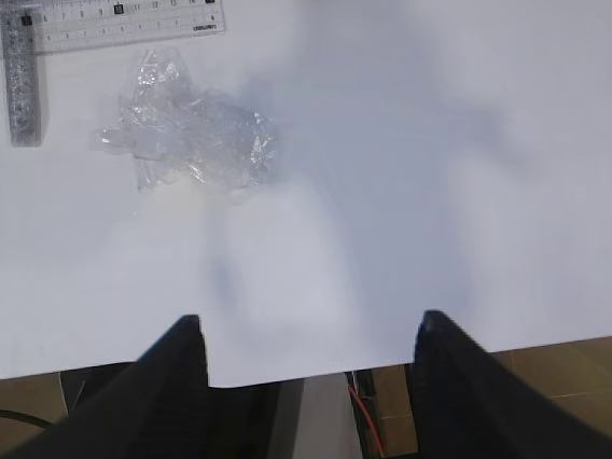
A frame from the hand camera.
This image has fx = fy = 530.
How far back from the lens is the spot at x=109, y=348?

roughly 32.4cm

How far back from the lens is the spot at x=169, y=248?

roughly 31.5cm

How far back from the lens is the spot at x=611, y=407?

roughly 103.3cm

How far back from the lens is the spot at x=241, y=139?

roughly 30.3cm

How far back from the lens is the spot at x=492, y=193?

roughly 29.6cm

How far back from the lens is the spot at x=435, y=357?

roughly 10.2cm

